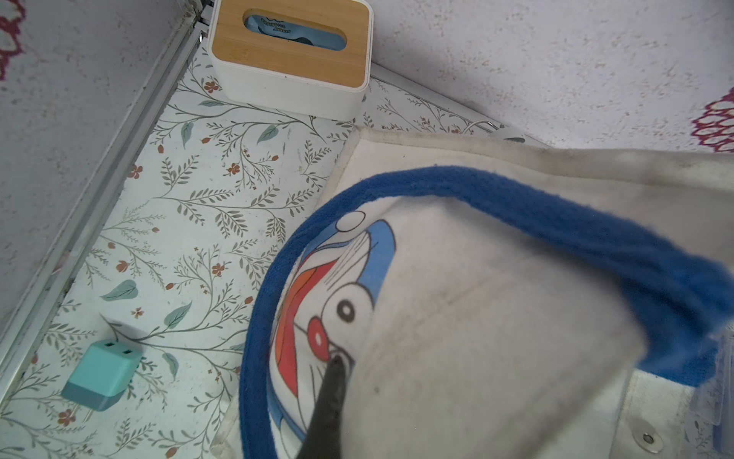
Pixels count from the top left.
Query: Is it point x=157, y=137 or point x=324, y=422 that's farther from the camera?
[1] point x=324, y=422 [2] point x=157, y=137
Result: 2
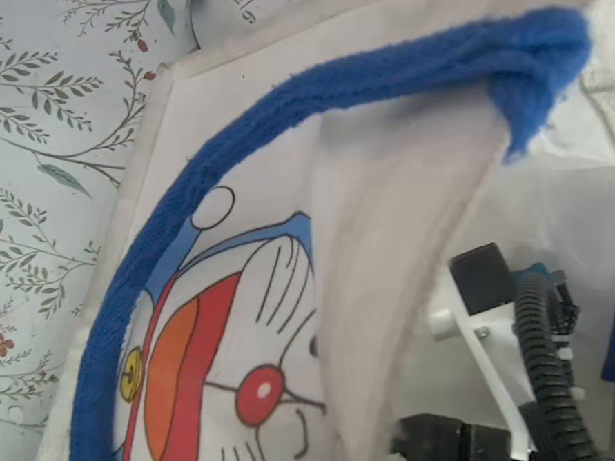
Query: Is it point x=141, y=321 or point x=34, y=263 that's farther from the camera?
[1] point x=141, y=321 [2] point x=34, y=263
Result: 2
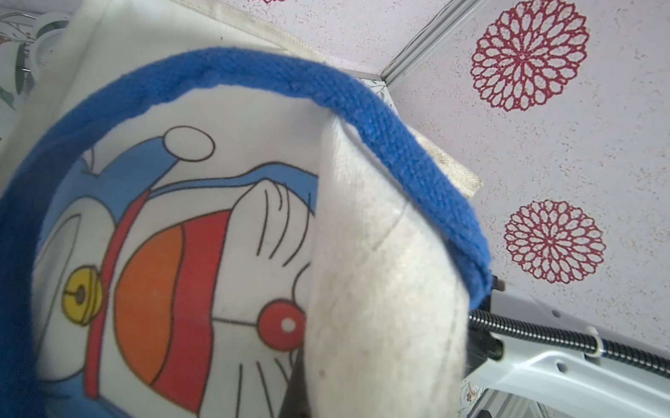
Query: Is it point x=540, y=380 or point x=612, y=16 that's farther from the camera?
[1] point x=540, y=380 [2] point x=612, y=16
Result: 2
